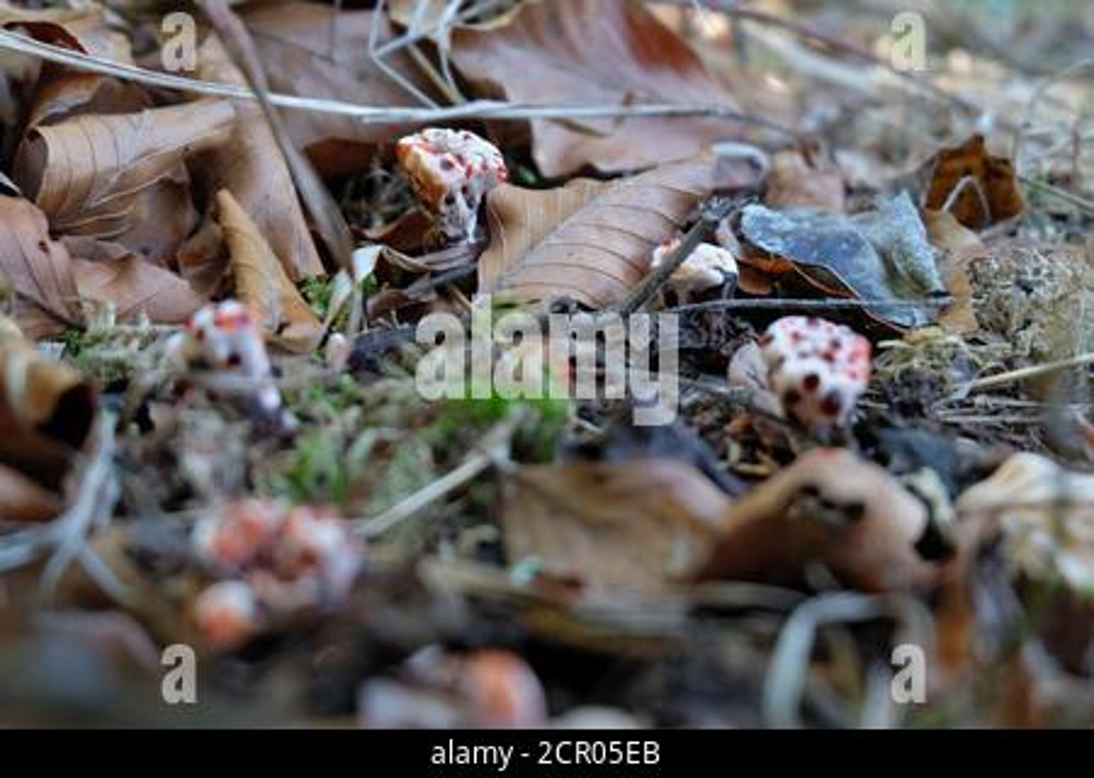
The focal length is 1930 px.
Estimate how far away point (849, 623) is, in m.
0.374
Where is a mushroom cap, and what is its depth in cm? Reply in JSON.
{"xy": [815, 370], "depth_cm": 40.8}
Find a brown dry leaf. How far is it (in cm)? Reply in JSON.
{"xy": [827, 526], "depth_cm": 37.8}
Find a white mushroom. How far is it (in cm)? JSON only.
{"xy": [450, 176], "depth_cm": 47.8}
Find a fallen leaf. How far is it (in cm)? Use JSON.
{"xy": [258, 173], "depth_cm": 50.7}
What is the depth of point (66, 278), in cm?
45.9
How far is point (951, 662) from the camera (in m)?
0.365
